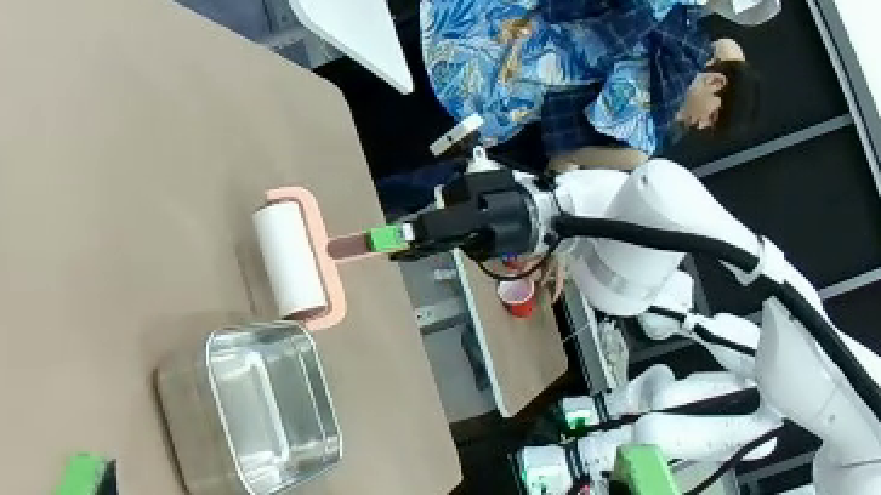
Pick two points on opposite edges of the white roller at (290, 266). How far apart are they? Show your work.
Real size ≈ 10.0 cm
Edge pixels: (274, 205), (304, 315)
Size in the image = √((304 - 274)² + (315 - 205)²) = 114 px
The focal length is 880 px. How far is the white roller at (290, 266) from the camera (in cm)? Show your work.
Distance = focal length × real size / size in the image = 880 × 10.0 / 114 = 77.2 cm
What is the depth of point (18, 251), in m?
0.53
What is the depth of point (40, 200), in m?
0.57
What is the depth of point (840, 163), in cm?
385.6
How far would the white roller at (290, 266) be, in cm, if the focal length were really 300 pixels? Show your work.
Distance = focal length × real size / size in the image = 300 × 10.0 / 114 = 26.3 cm
